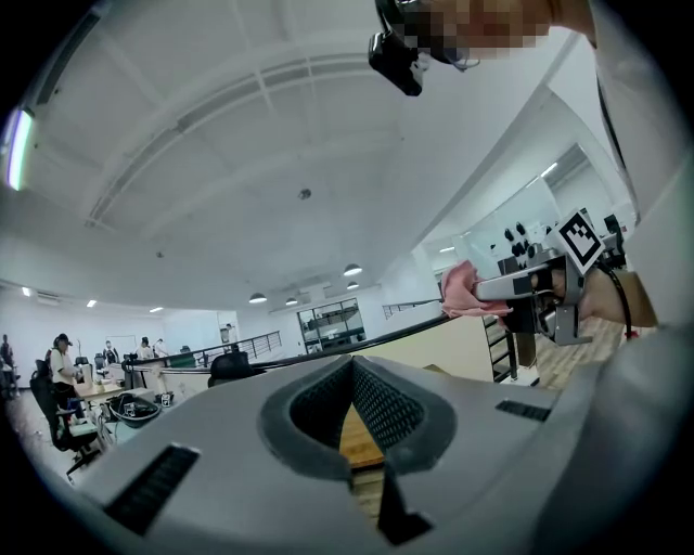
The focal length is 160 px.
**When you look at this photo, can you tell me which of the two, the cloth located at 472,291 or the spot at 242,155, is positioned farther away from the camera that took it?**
The spot at 242,155.

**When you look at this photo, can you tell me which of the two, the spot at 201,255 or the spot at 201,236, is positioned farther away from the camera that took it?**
The spot at 201,255.

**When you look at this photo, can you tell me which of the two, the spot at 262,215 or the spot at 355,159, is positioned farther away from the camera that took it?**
The spot at 262,215.

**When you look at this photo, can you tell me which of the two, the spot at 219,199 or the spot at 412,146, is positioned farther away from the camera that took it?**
The spot at 219,199.

